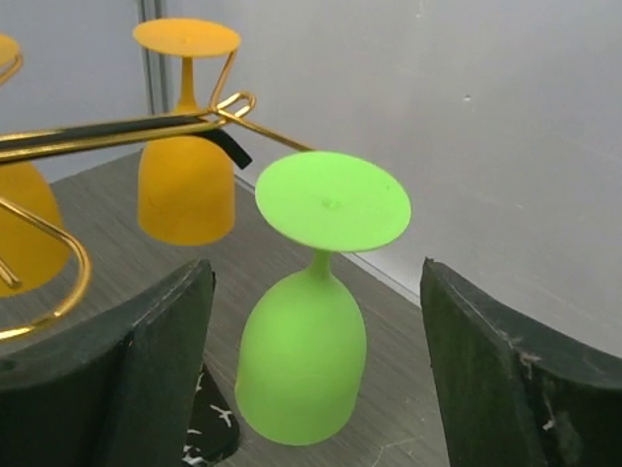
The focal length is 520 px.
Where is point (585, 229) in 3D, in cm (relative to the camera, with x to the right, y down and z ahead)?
(23.6, -0.3, 44.1)

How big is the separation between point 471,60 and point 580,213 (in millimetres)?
162

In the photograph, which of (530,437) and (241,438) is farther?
(241,438)

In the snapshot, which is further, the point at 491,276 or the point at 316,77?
the point at 316,77

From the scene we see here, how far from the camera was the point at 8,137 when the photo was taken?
266mm

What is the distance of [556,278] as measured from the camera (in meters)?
0.48

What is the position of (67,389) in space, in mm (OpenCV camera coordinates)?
(-31, 20, 68)

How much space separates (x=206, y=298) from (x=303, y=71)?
49.4 cm

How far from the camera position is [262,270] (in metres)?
0.60

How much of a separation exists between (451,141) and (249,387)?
308 millimetres

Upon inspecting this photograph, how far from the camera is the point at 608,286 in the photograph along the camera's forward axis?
447mm

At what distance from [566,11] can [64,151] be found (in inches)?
14.25

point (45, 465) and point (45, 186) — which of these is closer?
point (45, 465)

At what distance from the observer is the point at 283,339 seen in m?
0.29

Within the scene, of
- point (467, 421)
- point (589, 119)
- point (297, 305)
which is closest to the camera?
point (467, 421)

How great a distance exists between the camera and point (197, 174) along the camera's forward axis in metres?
0.41

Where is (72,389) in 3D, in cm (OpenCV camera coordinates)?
(-3.1, 2.0, 7.0)

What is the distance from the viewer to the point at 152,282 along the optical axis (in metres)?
0.58

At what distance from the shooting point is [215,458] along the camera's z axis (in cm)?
42.5

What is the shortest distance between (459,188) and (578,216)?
0.12 m

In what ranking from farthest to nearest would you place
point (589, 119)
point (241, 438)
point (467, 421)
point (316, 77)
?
point (316, 77)
point (241, 438)
point (589, 119)
point (467, 421)

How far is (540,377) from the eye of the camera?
0.07 metres

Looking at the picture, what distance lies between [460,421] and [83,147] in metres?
0.24
